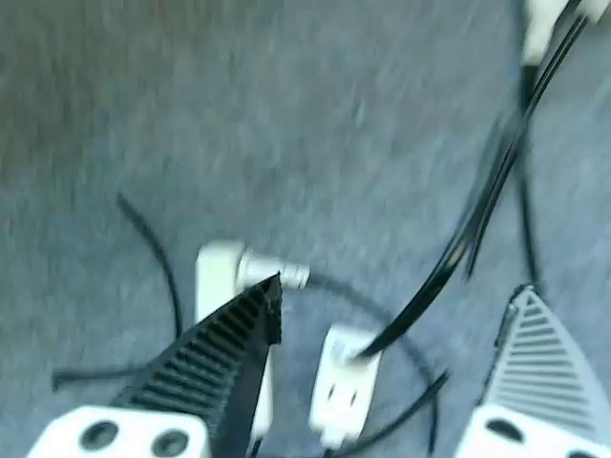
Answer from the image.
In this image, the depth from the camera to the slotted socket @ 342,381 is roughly nine inches.
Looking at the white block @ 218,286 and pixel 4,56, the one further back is pixel 4,56.
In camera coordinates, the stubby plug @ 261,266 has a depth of nine inches.
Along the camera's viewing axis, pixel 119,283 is eleven inches out.
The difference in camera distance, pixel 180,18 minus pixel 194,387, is seven inches.
